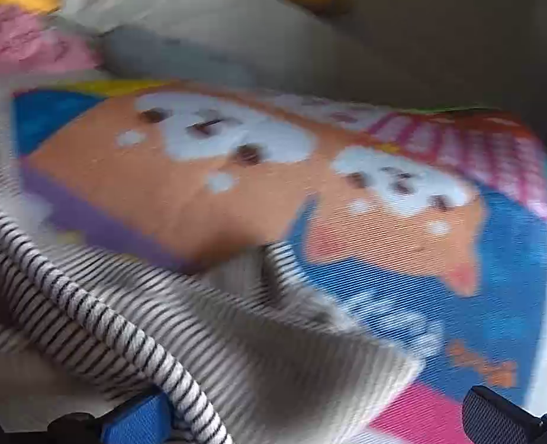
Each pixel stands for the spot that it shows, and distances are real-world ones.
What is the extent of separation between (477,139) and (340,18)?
2.548 feet

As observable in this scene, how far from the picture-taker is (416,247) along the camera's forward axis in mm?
292

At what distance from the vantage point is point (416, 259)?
287 millimetres

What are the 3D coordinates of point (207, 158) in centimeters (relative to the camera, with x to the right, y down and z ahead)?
(-4.6, -4.5, 30.6)

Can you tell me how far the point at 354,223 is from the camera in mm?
294

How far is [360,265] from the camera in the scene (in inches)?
10.93

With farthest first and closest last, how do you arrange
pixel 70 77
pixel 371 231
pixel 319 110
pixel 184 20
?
pixel 184 20 → pixel 70 77 → pixel 319 110 → pixel 371 231

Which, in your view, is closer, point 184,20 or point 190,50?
point 190,50

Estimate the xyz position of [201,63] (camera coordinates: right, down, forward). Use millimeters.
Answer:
(-136, -295, 779)

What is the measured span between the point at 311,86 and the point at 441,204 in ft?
2.307

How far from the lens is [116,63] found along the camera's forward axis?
752mm

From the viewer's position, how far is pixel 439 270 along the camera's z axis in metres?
0.285

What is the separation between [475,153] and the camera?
420 millimetres

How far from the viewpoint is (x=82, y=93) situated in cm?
35.7

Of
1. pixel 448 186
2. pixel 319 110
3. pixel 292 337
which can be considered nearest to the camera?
pixel 292 337

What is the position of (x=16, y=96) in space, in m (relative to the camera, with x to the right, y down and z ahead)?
(-0.239, -0.124, 0.351)

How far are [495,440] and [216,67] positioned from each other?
2.654 ft

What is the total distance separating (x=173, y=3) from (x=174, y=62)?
402mm

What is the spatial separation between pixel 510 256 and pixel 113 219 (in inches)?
11.20

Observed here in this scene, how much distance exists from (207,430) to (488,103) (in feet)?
3.665

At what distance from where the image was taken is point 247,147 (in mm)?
321

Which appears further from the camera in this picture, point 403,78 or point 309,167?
point 403,78

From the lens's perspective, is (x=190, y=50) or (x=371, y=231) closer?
(x=371, y=231)
